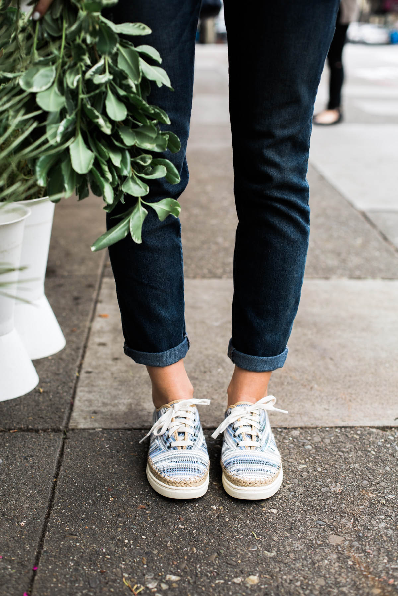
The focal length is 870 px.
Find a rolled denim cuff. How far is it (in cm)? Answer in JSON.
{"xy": [159, 355], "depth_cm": 151.3}
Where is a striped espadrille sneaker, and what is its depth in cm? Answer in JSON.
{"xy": [250, 451], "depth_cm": 150.9}
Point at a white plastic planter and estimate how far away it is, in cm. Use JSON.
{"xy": [33, 285], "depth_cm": 178.9}
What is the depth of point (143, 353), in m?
1.520
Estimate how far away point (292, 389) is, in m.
1.805
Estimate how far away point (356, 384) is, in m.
1.824
